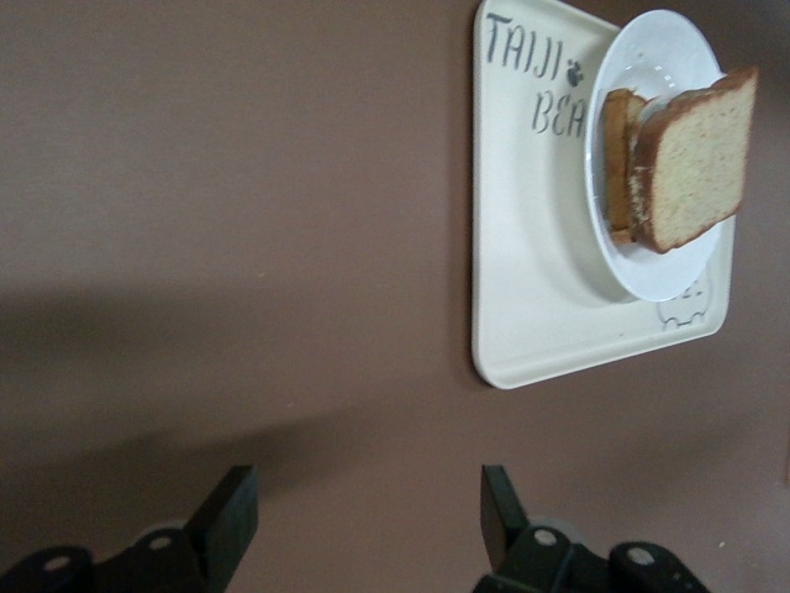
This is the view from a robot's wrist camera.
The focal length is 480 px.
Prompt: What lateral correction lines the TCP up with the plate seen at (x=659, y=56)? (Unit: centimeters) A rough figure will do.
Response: 21 cm to the right

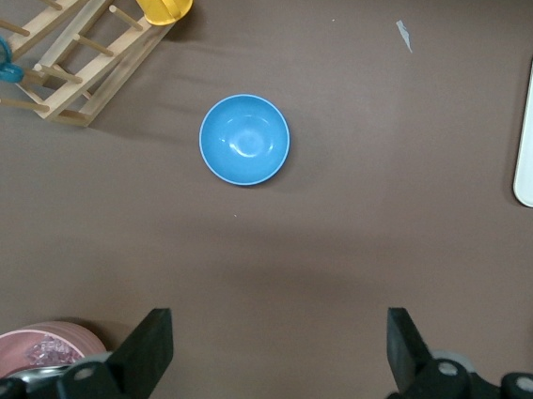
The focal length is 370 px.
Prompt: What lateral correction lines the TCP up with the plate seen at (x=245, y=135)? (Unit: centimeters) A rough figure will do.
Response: 8 cm to the left

